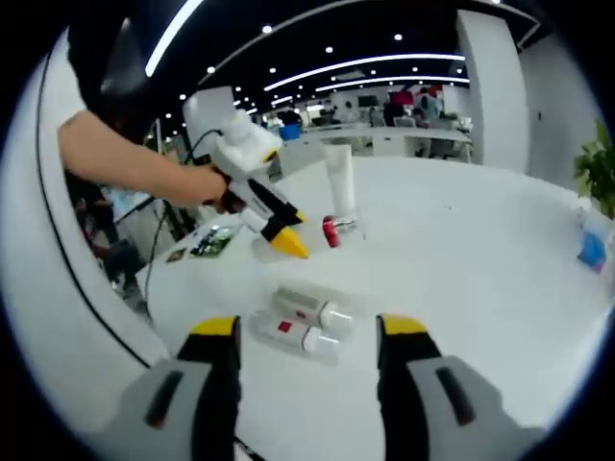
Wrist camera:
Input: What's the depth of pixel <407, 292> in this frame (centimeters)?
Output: 25.6 centimeters
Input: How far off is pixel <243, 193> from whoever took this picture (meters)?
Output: 0.228 meters
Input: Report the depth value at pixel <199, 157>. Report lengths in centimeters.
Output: 410.7 centimeters
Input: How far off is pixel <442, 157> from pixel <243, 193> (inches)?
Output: 133.8 inches
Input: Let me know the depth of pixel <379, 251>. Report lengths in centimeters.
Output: 35.0 centimeters
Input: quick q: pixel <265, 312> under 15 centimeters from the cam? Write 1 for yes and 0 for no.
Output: 0
